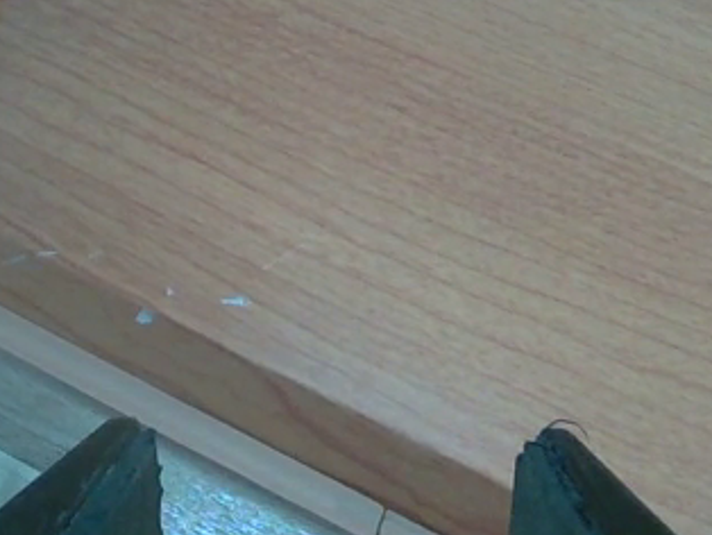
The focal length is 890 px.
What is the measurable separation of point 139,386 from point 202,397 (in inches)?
0.63

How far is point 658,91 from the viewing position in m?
0.200

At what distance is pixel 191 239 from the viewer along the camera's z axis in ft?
0.726

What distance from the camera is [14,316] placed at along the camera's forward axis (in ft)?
0.756

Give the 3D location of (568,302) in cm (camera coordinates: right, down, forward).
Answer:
(4.9, 0.8, 20.9)

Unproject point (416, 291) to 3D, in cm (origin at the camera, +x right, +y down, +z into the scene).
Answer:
(1.4, 0.5, 21.4)

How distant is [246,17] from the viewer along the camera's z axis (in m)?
0.212

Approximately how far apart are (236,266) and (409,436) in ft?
0.192

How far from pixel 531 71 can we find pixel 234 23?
7.2cm

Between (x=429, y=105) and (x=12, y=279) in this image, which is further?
(x=12, y=279)

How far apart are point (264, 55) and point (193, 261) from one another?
0.177ft

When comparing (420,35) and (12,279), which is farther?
(12,279)

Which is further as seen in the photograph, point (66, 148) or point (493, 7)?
point (66, 148)

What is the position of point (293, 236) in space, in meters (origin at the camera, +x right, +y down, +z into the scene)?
(-0.015, -0.008, 0.217)

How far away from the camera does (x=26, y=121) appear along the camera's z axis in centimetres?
22.4

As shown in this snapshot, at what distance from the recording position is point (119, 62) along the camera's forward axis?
218 millimetres

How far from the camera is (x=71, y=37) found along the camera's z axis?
219mm

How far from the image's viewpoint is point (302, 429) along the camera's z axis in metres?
0.224

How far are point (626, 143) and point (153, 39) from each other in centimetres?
11.7

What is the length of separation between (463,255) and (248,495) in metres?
0.073

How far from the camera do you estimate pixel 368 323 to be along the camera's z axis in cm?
21.7
